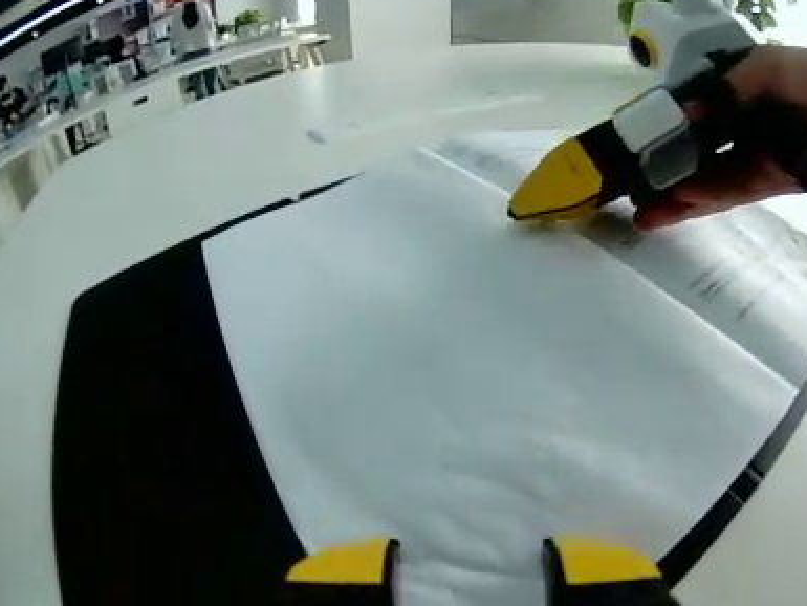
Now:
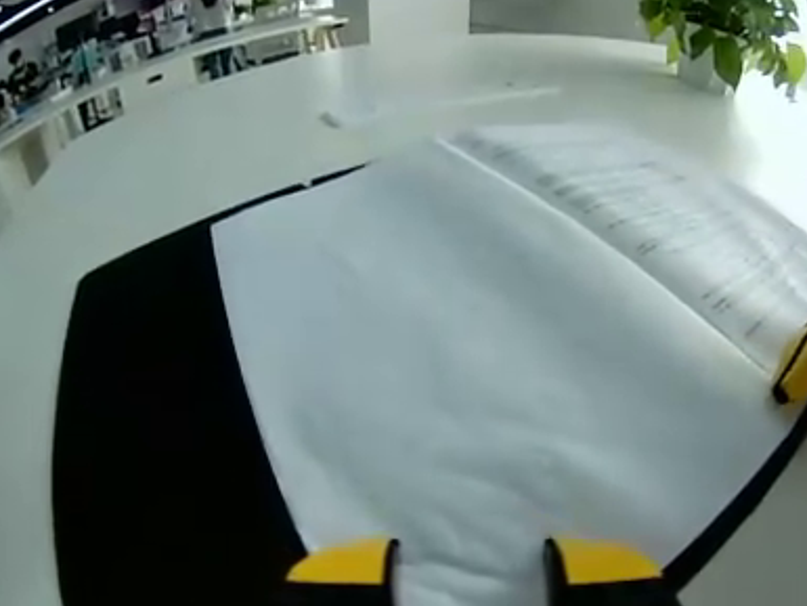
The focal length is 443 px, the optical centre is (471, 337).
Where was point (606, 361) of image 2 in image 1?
[596, 357]
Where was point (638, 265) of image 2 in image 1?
[624, 261]
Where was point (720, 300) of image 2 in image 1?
[706, 288]
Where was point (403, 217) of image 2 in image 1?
[390, 226]
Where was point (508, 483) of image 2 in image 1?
[503, 480]
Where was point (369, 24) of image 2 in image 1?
[352, 39]
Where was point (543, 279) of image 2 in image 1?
[531, 281]
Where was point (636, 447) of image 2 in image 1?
[629, 439]
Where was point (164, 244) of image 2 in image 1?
[157, 261]
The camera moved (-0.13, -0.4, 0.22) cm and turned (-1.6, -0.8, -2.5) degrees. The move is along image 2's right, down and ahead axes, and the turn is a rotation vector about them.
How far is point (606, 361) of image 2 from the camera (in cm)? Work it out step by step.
Same point in image 1: (596, 357)
Lens distortion: small
Corrected for the turn = (596, 357) rotated by (1.6, 0.8, 2.5) degrees = (602, 350)
Shift in y = 350 − 361 = -11 px
Pixels from centre = 350 − 337 = 13 px
Depth = (focal length × move down − pixels from centre × move ahead) / shift = (443 × (-0.4) − 13 × 0.22) / (-11) = (-177.2 − 2.86) / (-11) = -180.06 / (-11) = 16.4 cm
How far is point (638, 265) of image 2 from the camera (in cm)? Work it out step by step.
Same point in image 1: (624, 261)
Lens distortion: too large to triangulate
Depth by eye ≈ 21.1 cm
